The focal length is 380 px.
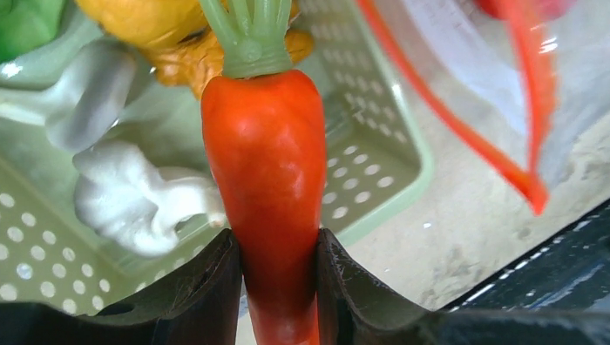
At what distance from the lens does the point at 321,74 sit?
239mm

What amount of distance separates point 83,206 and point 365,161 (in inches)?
6.59

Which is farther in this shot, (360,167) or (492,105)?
(492,105)

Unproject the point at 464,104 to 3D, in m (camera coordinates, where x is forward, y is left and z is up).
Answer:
(0.280, -0.119, 0.050)

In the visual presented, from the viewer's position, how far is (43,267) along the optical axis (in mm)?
195

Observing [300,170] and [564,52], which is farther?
[564,52]

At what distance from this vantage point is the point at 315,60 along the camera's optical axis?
0.774ft

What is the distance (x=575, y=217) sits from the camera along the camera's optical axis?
0.358m

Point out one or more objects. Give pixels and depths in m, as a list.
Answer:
- yellow pepper [142, 5]: 0.157 m
- tray [377, 179]: 0.205 m
- orange carrot [264, 153]: 0.104 m

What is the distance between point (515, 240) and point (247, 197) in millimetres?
322

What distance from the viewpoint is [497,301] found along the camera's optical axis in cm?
36.8

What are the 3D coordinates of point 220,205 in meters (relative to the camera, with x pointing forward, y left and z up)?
(0.200, 0.045, -0.017)

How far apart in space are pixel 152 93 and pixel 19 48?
2.60 inches

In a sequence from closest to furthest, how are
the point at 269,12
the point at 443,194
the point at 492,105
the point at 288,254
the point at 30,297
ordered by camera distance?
1. the point at 269,12
2. the point at 288,254
3. the point at 30,297
4. the point at 492,105
5. the point at 443,194

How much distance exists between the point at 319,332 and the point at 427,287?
0.759 feet

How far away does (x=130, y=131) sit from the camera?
220mm

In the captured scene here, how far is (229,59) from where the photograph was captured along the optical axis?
100 mm

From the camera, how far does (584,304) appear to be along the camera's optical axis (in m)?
0.396
